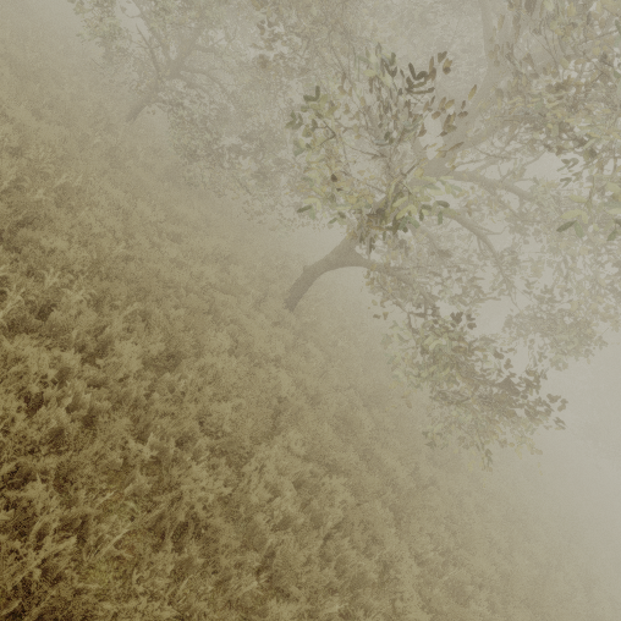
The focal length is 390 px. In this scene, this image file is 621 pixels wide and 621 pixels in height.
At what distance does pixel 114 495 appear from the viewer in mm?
4221

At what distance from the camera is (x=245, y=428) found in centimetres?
562

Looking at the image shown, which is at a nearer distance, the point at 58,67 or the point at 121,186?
the point at 121,186

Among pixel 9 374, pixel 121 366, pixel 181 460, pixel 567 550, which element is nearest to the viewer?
pixel 9 374

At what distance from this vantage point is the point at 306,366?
28.1ft

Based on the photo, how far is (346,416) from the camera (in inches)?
326

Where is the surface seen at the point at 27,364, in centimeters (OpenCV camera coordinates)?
(-313, 59, 436)

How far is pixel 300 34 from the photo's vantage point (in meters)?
7.43

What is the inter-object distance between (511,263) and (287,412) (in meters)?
7.05

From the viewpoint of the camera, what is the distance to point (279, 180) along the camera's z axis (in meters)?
12.7

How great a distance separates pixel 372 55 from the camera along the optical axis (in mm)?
4840

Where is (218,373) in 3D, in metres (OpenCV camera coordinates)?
(-1.42, 0.96, 6.05)

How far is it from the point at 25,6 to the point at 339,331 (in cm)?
1738

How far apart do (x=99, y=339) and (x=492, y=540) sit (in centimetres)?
955

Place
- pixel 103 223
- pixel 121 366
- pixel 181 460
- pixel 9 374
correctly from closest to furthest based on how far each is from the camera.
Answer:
pixel 9 374 → pixel 181 460 → pixel 121 366 → pixel 103 223

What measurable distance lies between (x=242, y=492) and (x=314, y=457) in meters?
2.19

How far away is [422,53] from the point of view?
39.9 ft

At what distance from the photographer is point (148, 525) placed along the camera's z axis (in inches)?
166

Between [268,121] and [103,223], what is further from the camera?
[268,121]

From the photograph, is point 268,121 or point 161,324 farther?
point 268,121

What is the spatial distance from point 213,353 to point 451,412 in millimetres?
5154

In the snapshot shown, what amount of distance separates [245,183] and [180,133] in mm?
2450

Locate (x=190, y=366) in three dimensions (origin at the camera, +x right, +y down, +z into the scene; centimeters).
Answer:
(-192, 88, 628)
